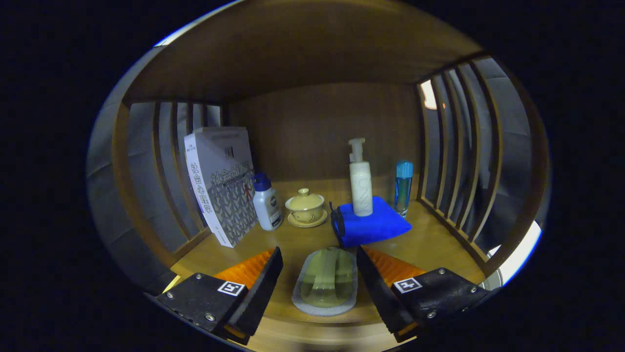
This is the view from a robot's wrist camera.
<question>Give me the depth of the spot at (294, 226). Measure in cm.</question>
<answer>Maybe 33.2 centimeters.</answer>
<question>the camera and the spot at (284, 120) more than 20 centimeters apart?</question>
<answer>yes</answer>
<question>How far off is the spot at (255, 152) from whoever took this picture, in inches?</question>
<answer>The camera is 15.8 inches from the spot at (255, 152).</answer>
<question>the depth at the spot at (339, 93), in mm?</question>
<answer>The depth is 324 millimeters.</answer>
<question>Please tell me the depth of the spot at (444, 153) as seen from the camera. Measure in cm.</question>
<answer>Around 23.6 centimeters.</answer>
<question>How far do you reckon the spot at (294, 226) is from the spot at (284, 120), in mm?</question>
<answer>approx 289 millimeters</answer>
